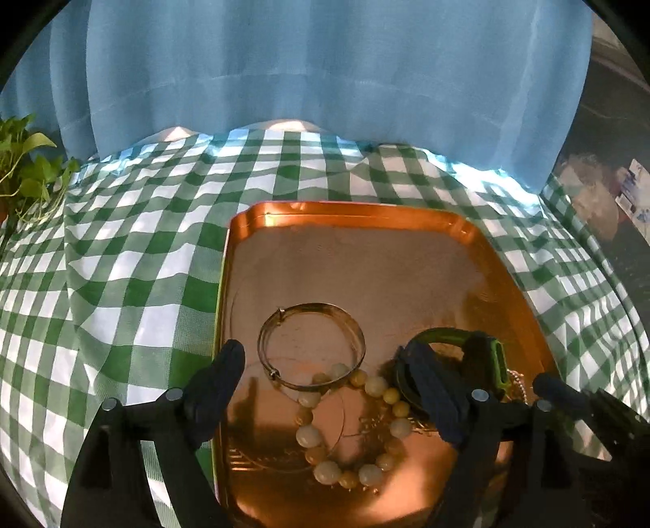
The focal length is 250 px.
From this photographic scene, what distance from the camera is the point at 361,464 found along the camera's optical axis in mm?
104

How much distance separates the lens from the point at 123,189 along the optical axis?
23.7 cm

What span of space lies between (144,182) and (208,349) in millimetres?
259

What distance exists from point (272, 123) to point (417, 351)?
1.301ft

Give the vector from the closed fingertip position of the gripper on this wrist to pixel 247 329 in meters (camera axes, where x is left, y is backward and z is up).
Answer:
(0.050, -0.021, 0.000)

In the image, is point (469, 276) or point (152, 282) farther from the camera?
point (469, 276)

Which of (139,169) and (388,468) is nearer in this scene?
(388,468)

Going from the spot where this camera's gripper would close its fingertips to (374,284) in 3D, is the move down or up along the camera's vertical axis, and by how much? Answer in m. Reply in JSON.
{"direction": "up", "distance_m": 0.027}

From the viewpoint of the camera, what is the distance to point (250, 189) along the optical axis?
0.797ft

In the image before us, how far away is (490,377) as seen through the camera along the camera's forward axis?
0.11 metres

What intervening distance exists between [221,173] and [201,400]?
275mm

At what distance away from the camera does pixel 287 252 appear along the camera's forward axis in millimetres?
199

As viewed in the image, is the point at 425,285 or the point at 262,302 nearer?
the point at 262,302

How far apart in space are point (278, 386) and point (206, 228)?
0.14 m

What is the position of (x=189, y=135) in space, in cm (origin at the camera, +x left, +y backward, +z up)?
(23.4, -33.3, 23.8)

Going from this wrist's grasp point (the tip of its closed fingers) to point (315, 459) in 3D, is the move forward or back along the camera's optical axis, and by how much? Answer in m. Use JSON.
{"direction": "back", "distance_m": 0.028}

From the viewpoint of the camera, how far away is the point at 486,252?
22.1cm

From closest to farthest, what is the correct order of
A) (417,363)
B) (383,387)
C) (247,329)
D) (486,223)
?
(417,363)
(383,387)
(247,329)
(486,223)

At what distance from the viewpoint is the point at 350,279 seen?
189 mm

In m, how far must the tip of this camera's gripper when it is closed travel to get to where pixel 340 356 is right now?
0.02

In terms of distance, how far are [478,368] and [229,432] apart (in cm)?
14.5

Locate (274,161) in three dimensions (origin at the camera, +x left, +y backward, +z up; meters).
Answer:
(0.067, -0.296, 0.147)

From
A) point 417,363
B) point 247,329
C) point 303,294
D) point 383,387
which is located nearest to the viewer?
point 417,363

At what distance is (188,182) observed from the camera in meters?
0.25

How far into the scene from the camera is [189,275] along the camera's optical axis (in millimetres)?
161

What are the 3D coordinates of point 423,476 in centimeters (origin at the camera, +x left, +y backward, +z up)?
(-5.6, -9.9, -11.5)

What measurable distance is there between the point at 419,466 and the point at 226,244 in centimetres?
19.2
